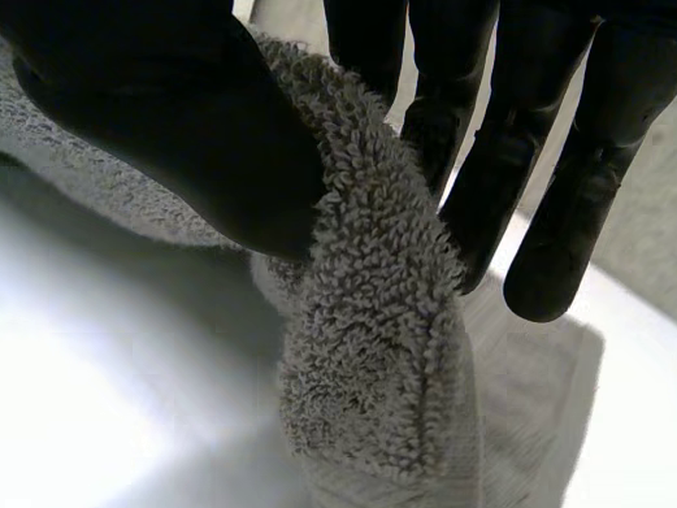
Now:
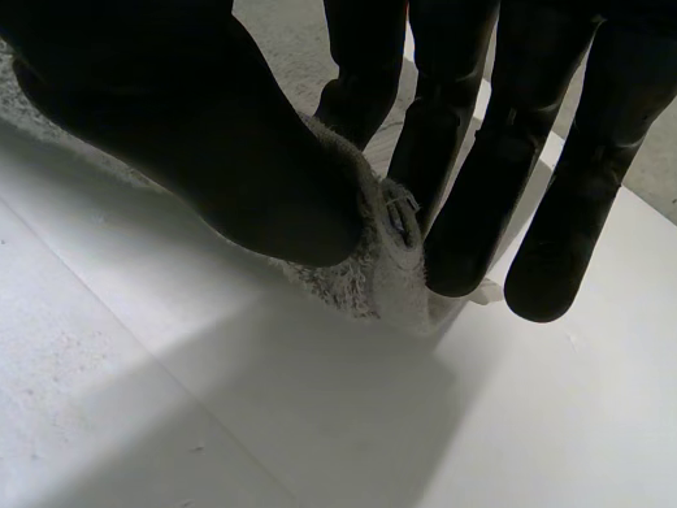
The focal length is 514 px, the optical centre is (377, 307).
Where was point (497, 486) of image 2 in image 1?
out of view
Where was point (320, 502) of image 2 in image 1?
out of view
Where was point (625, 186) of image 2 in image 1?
out of view
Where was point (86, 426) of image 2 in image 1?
out of view
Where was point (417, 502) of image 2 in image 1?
out of view
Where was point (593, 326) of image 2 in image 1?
out of view
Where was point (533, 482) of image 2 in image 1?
out of view
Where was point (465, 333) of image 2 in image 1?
out of view
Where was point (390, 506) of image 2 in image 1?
out of view
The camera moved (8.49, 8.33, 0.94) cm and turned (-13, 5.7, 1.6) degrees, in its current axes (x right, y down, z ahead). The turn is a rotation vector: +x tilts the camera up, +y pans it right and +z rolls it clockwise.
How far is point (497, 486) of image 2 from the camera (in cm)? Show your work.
Same point in image 1: out of view, so can't triangulate
Depth ≈ 18.5 cm
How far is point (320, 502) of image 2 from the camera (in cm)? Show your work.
Same point in image 1: out of view, so can't triangulate
Depth ≈ 15.1 cm
